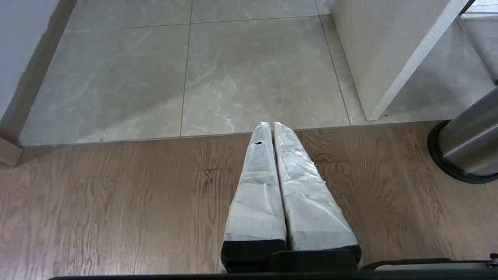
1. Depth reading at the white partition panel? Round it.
74 centimeters
